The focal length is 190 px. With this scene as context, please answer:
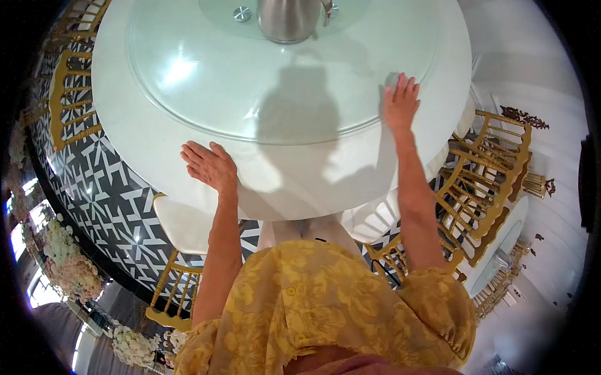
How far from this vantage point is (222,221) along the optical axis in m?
0.383

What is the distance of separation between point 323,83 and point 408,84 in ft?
0.788

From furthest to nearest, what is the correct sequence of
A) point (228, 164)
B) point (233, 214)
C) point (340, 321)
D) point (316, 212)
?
point (316, 212) → point (228, 164) → point (233, 214) → point (340, 321)

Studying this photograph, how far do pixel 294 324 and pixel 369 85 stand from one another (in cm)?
55.4

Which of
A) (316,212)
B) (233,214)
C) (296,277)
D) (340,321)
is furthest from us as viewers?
(316,212)

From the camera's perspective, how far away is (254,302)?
230 millimetres

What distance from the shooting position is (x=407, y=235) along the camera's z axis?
12.98 inches

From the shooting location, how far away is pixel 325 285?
0.841 feet

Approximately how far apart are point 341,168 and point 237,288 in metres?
0.402

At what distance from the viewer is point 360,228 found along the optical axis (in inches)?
38.45

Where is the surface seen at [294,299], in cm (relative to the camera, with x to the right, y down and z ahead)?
(-1.0, 16.2, 23.4)

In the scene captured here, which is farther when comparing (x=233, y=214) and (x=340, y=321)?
(x=233, y=214)

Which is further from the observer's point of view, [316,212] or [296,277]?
[316,212]

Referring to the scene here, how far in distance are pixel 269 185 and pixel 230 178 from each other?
0.361ft

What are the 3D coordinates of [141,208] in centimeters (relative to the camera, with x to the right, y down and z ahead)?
(-138.8, 21.4, 121.7)

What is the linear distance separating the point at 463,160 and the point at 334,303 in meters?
1.114

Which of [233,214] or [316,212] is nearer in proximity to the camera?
[233,214]

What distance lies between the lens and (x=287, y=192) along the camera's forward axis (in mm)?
538

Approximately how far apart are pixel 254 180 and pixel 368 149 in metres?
0.325

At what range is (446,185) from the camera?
86.7 cm

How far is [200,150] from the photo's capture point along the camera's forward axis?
445 millimetres

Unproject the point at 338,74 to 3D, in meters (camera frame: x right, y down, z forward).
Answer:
(0.095, -0.284, 0.433)

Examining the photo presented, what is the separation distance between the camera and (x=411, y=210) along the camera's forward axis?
35.2 cm
